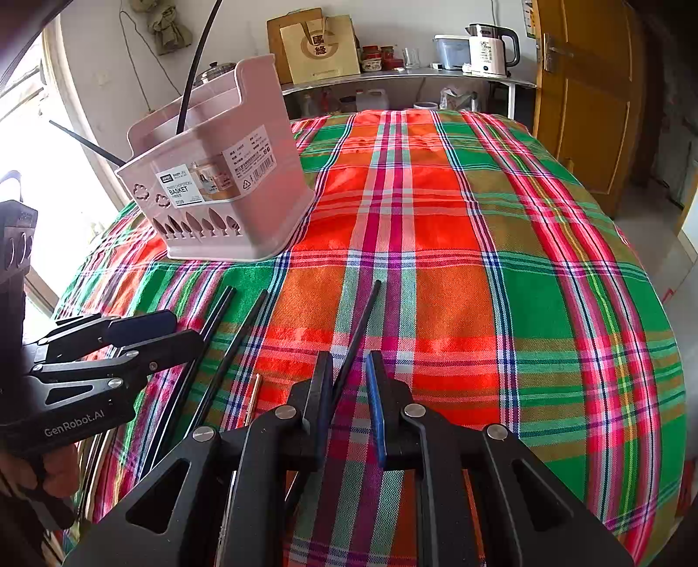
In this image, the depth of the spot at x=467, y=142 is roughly 274 mm.
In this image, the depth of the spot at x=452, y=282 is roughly 145 mm.
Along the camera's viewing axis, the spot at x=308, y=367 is 132 mm out.
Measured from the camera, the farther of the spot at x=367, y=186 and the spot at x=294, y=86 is the spot at x=294, y=86.
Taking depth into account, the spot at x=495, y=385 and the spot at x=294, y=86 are 1268 mm apart.
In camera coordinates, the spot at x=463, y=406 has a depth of 104 mm.
